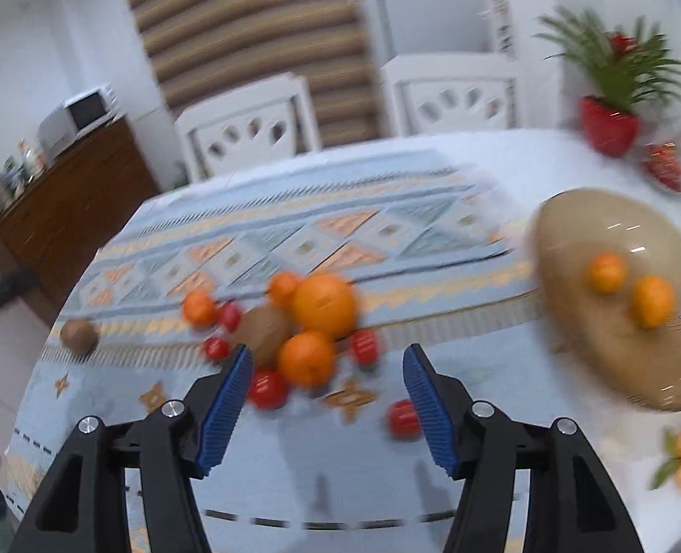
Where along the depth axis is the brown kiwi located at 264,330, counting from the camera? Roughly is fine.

239 mm

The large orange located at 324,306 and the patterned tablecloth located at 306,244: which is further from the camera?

the patterned tablecloth

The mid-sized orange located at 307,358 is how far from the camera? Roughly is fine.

222 mm

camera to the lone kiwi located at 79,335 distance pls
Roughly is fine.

287 mm

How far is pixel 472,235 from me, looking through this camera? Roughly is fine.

323 mm

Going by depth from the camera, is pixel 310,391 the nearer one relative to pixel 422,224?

yes

